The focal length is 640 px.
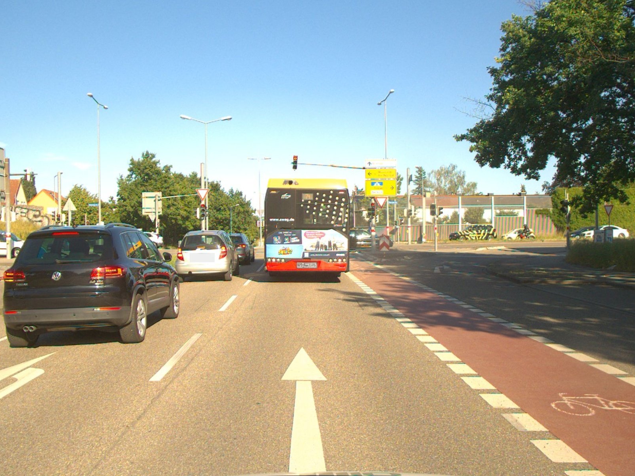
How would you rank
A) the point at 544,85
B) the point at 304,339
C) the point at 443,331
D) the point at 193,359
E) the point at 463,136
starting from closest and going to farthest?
the point at 193,359 → the point at 304,339 → the point at 443,331 → the point at 544,85 → the point at 463,136

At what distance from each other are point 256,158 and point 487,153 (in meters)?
43.6

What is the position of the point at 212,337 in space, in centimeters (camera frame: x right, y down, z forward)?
(-156, 142, 953)

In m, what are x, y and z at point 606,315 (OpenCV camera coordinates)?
(5.58, 1.43, 12.40)

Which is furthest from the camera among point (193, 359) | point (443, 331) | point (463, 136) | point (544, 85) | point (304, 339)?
point (463, 136)

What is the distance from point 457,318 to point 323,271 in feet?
27.1

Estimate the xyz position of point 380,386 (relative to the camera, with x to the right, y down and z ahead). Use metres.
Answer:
(0.65, 1.45, 6.60)

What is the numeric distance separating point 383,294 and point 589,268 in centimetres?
1060

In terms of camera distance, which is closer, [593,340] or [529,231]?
[593,340]

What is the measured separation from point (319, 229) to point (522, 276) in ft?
22.5

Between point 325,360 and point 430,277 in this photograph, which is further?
point 430,277

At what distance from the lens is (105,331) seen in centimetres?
892

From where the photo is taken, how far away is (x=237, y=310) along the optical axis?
41.8 feet

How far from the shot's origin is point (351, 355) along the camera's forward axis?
26.9 ft

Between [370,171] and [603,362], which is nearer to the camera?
[603,362]

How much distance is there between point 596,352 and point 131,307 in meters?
6.32

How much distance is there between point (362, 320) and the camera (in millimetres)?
11437

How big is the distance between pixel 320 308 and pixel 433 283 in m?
7.40

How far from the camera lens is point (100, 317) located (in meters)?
8.33

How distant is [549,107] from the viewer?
20331 mm

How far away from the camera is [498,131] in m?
23.1

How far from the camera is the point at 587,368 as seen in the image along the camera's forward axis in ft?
24.5

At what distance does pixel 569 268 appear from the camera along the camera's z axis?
2326cm
